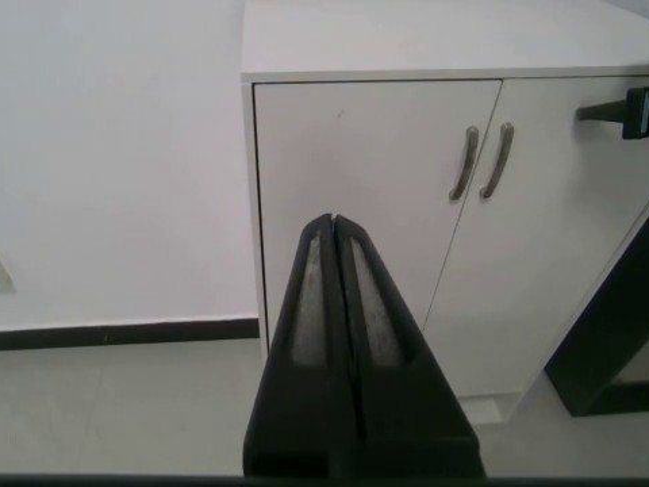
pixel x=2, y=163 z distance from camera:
71.2 cm.
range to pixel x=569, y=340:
96.9 cm.
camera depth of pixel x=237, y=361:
103.4 cm.
